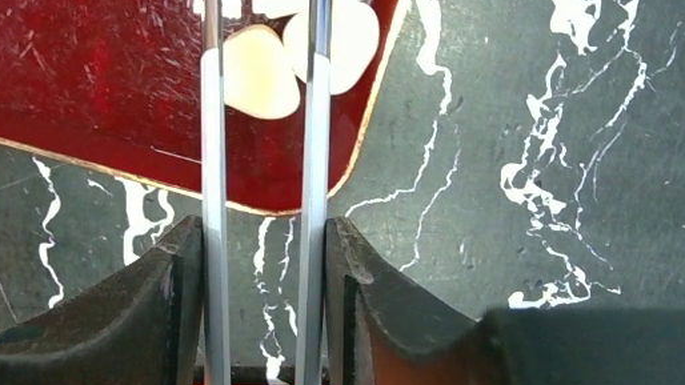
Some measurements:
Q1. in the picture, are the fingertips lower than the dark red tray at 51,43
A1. Yes.

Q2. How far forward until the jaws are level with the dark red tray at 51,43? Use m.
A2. Something like 0.095 m.

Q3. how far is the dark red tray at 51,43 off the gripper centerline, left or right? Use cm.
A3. Probably 8.4 cm left.

